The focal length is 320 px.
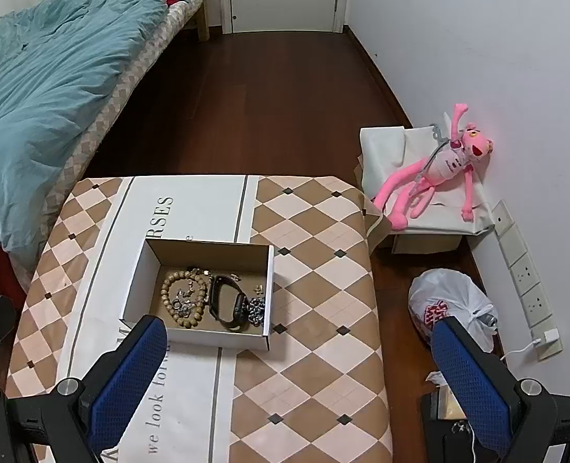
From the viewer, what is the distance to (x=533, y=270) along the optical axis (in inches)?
23.84

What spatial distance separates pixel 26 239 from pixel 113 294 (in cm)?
23.6

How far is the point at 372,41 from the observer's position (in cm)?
163.9

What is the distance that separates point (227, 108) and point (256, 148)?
357 mm

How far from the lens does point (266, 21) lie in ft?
6.779

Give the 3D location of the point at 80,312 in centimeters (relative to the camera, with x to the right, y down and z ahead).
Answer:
(-31.5, 12.5, 40.7)

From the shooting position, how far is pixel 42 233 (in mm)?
522

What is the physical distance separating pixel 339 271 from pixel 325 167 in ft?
2.757

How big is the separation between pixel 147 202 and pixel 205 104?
1143mm

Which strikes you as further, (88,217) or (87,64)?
(87,64)

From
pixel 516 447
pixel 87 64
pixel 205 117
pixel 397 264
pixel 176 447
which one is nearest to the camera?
pixel 516 447

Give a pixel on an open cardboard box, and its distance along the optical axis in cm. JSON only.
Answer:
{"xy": [139, 278], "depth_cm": 38.9}

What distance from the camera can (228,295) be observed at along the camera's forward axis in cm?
43.6

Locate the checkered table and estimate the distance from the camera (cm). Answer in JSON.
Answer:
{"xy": [315, 289], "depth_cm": 44.4}

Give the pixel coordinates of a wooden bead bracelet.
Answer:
(177,289)

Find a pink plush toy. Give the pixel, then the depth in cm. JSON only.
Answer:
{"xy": [434, 170], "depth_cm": 86.3}

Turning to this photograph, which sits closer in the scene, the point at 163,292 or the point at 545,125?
the point at 163,292

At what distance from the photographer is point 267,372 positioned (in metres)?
0.376

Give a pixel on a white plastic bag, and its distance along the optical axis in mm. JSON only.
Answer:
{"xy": [450, 307], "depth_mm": 706}

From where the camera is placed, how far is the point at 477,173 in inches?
32.49

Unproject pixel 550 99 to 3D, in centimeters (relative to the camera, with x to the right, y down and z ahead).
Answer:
(59.5, -29.9, 48.5)

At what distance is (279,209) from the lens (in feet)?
1.727

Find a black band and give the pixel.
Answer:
(227, 301)
